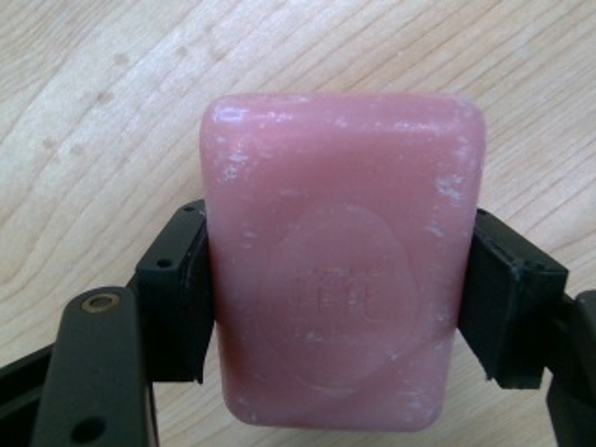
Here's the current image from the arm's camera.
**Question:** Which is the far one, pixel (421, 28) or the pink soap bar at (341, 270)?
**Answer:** Pixel (421, 28)

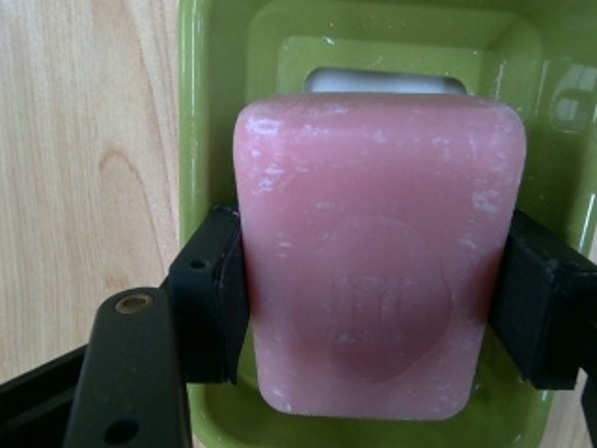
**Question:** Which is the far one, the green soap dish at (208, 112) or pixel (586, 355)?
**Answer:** The green soap dish at (208, 112)

